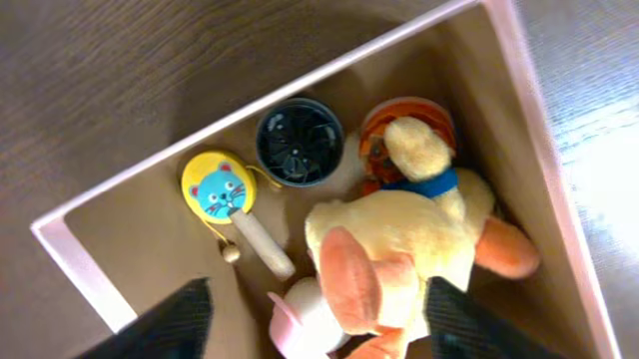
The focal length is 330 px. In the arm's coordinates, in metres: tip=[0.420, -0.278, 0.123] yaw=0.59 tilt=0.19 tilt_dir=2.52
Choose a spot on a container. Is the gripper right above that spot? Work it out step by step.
Container: pixel (125, 238)
Where the gripper would land: (332, 177)
Error right in the image: about -0.098 m
Error up in the image: about -0.014 m
Image right, in the arm's axes = (cos(yaw), sin(yaw)) = (cos(0.59), sin(0.59)) = (0.831, 0.556)
Image up, in the arm's axes = (-sin(yaw), cos(yaw)) = (-0.556, 0.831)
Move = error right * image right + error up * image up = -0.098 * (0.831, 0.556) + (-0.014) * (-0.556, 0.831) = (-0.074, -0.066) m
Goal = tip + move = (0.420, -0.278) + (-0.074, -0.066) = (0.346, -0.344) m
Length of the move = sqrt((-0.074)^2 + (-0.066)^2) = 0.099 m
Lined up (within 0.02 m)? 0.099 >= 0.02, so no
